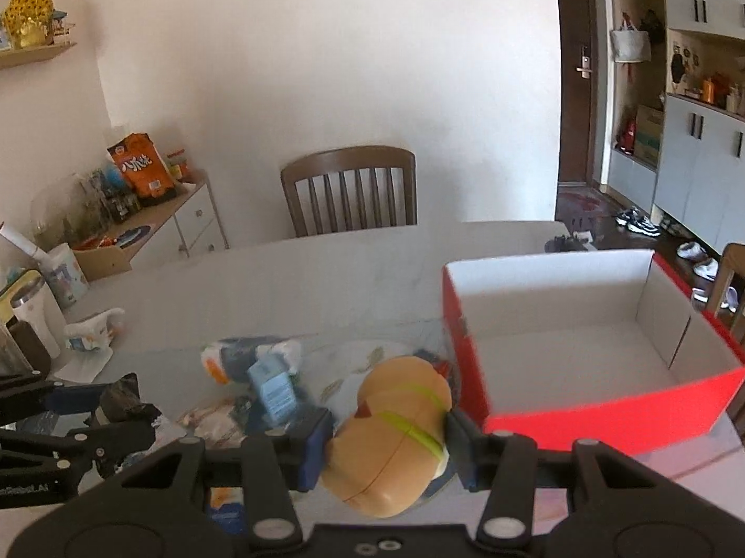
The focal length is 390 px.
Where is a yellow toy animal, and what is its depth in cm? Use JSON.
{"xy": [386, 453], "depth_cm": 12.1}
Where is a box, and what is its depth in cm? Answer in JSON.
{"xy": [648, 120], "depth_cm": 196.1}
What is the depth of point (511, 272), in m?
0.422
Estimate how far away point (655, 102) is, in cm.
196.5
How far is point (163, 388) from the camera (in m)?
0.457
